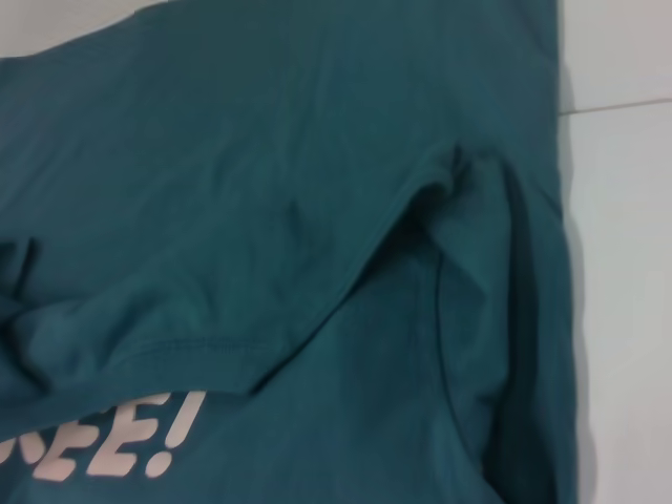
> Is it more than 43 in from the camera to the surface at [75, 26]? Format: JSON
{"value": false}
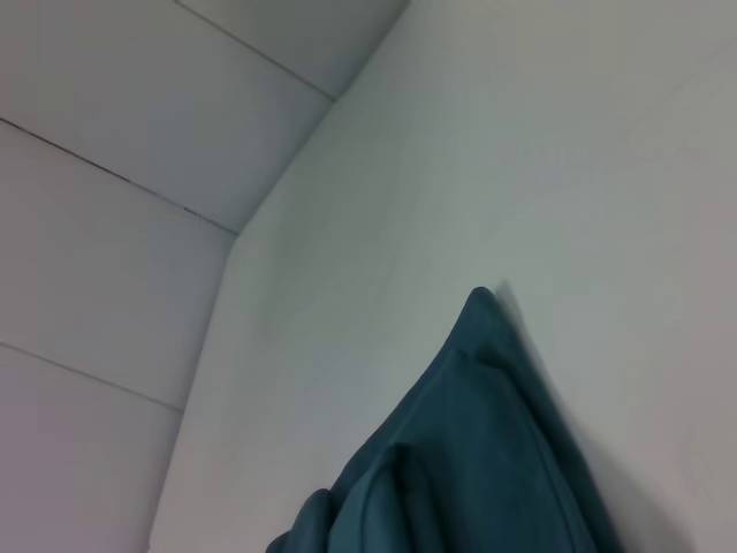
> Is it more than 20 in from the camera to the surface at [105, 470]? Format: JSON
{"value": true}
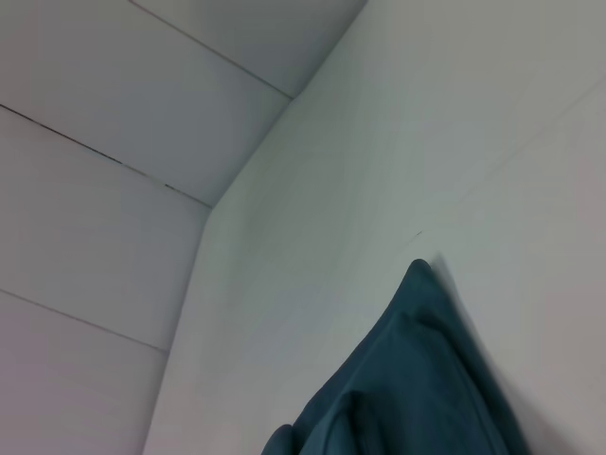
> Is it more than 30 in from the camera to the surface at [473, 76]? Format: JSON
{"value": false}
